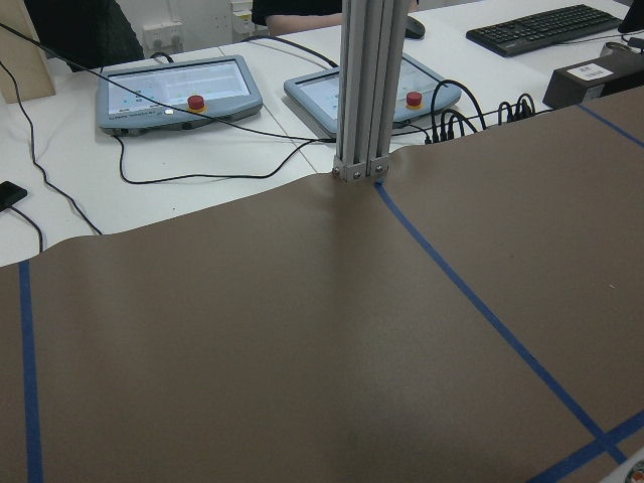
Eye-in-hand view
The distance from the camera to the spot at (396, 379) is 400 mm.
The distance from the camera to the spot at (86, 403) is 382 mm.
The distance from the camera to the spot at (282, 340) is 426 mm.
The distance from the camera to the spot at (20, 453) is 353 mm.
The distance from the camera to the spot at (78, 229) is 679 mm.
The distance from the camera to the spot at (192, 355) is 414 mm.
